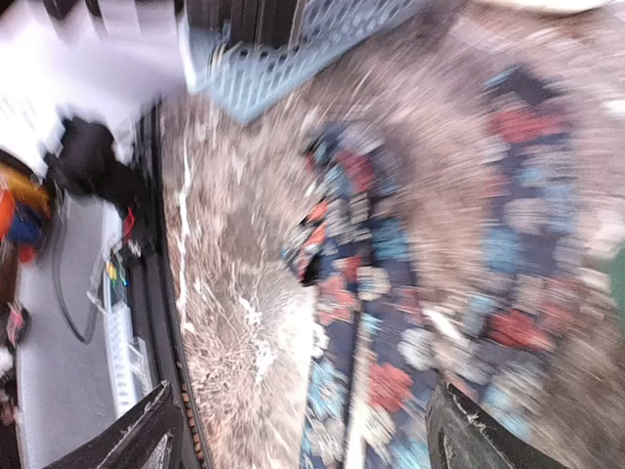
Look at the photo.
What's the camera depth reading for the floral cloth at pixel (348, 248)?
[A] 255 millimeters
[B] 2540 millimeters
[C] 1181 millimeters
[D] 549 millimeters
A
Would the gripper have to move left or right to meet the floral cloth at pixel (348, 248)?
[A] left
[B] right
B
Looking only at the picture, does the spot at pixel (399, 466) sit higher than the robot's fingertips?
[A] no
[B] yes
A
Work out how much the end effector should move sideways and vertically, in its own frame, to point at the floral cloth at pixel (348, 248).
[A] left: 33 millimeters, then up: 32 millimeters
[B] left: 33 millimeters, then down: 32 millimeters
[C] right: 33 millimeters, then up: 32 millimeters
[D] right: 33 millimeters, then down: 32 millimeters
D
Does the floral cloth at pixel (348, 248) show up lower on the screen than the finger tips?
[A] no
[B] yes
A
